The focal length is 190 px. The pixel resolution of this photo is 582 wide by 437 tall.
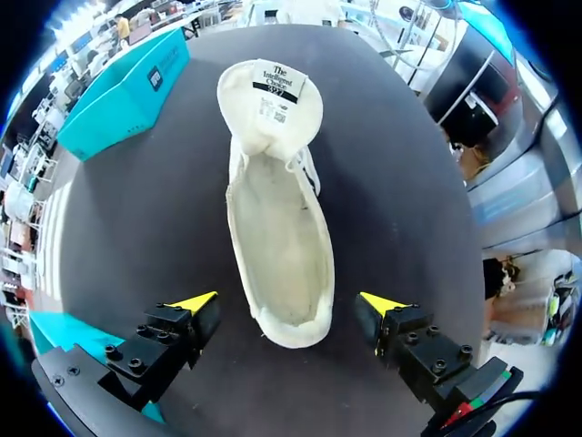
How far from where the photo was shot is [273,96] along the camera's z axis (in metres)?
0.12

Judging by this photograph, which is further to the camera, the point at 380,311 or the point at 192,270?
the point at 192,270

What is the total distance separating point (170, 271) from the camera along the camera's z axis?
0.22m

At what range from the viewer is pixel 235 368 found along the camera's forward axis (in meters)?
0.19

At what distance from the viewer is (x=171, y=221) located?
0.24 meters

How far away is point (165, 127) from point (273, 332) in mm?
402

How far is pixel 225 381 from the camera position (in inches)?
7.21

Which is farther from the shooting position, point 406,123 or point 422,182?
point 406,123

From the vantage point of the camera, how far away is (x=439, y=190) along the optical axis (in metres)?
0.27

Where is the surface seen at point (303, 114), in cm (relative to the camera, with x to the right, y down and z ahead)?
(1.0, -7.6, 12.0)

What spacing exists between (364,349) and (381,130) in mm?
359

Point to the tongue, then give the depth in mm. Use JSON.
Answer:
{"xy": [272, 96], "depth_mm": 115}

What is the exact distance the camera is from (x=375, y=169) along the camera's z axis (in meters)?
0.27

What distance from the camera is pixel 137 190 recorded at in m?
0.25

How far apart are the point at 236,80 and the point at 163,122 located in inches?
12.61

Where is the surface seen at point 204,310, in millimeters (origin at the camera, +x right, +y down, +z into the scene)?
(-43, 44, 83)

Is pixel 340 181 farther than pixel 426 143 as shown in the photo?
No

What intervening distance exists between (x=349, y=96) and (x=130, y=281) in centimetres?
52.6
